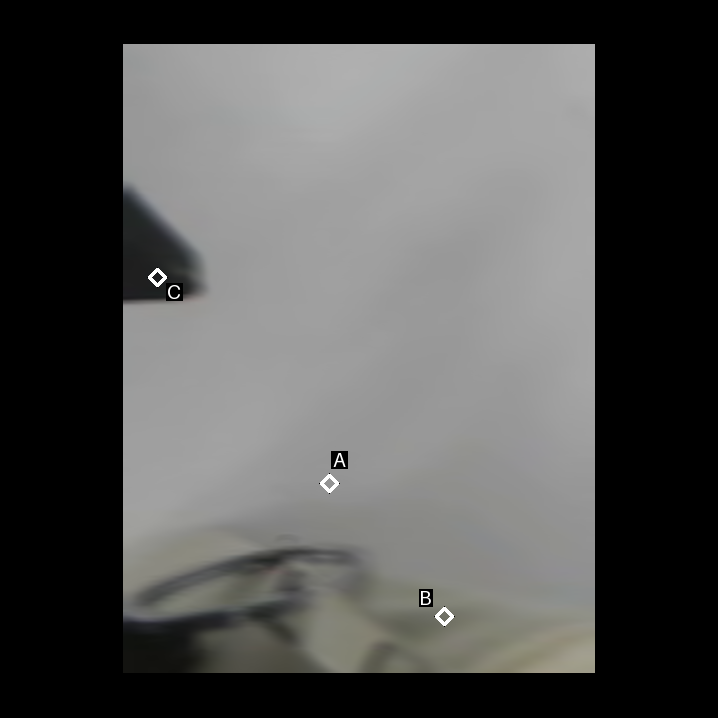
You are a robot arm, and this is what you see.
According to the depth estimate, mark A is 229 millimeters from the camera.
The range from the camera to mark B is 98 millimeters.
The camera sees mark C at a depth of 104 millimeters.
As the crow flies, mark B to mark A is 132 millimeters.
